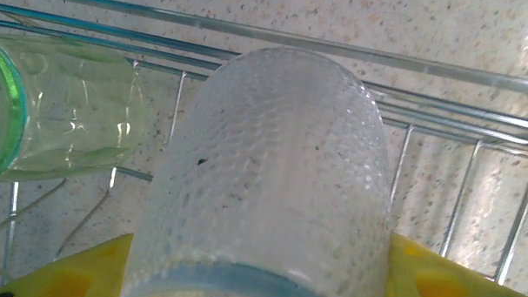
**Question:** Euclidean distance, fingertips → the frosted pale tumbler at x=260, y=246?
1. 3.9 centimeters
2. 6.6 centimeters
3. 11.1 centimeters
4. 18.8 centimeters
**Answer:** 1

